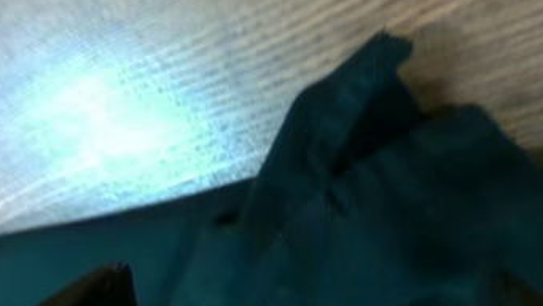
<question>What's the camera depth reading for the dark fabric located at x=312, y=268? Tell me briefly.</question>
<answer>Around 5.5 in.</answer>
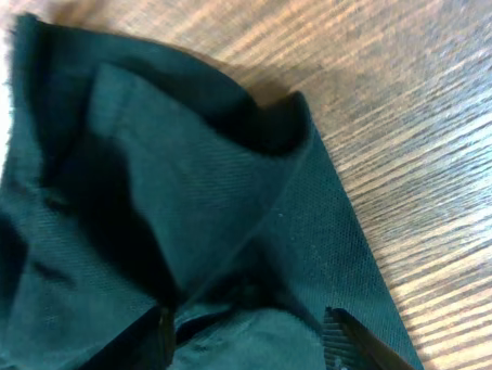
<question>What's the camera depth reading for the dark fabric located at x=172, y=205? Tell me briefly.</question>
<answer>Around 4.4 in.</answer>
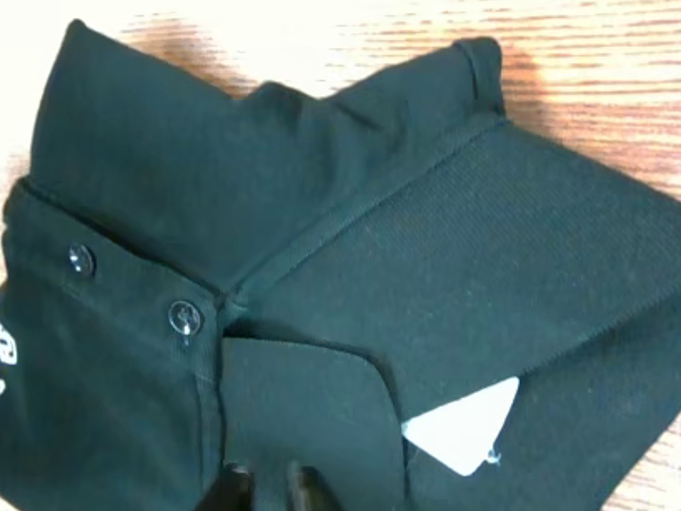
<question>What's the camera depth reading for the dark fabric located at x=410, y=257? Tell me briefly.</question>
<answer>Around 6.2 in.</answer>
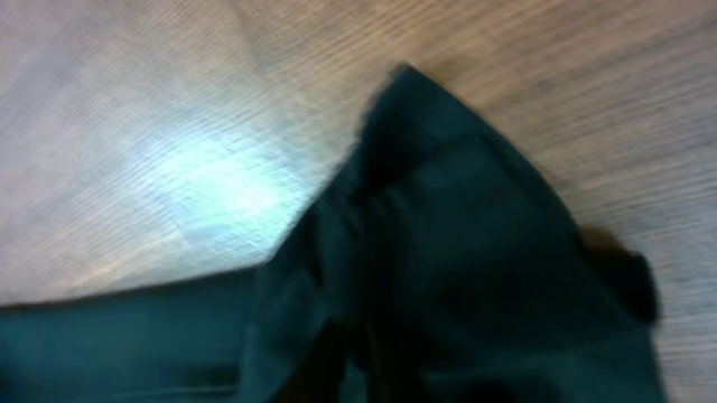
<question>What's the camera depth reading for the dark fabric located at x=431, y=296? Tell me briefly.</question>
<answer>Around 4.8 in.</answer>
